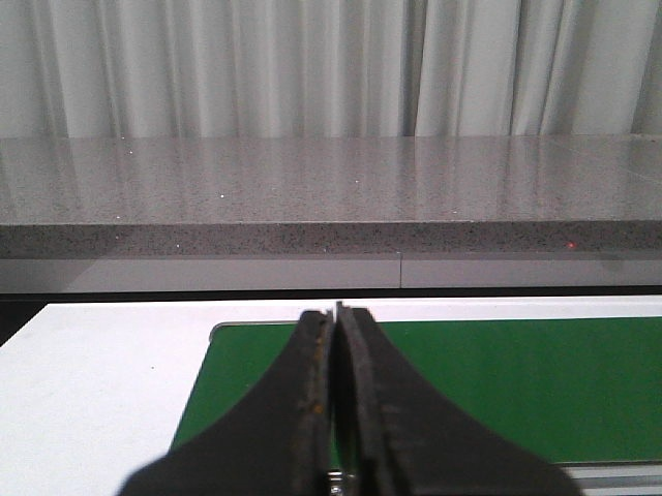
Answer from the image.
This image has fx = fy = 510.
(1) Using depth, how far is the surface at (414, 413) from the surface at (257, 255)? [millimetres] Just the number.
Solution: 524
(2) Depth reading at the surface at (508, 386)? [millimetres] Just the number.
Solution: 331
(3) Is the surface at (414, 413) further away from the camera than the surface at (14, 216)?
Solution: no
(4) Distance of the surface at (257, 255) from the lens? [millimetres] Just the number.
Solution: 585
(5) what depth is the surface at (100, 71) at
[millimetres] Just the number.
Solution: 1054
